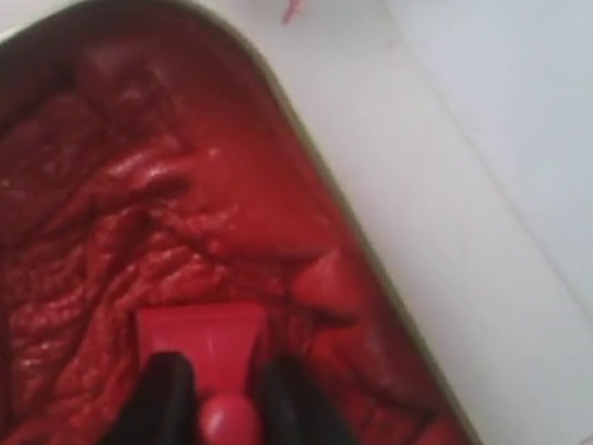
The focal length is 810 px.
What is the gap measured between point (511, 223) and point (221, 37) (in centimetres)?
6.0

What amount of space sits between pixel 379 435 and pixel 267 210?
0.146 feet

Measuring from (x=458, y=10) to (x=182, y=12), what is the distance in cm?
4.7

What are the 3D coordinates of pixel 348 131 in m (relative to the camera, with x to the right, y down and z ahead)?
(0.009, -0.016, 0.142)

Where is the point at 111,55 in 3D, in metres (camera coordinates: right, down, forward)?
(-0.030, -0.028, 0.132)

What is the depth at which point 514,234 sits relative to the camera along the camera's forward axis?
5.81 inches

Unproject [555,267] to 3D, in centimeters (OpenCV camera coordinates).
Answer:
(4.6, 0.8, 14.9)

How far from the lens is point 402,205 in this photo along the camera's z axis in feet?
0.475

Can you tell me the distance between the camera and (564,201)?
5.84 inches

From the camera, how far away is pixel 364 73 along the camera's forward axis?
0.463 ft

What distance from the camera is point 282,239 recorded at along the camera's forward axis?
0.137 m

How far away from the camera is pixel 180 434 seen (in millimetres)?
100

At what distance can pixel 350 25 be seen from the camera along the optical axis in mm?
140

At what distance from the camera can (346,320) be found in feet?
0.456

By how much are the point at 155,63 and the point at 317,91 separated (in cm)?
2.8

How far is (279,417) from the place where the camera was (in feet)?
0.334
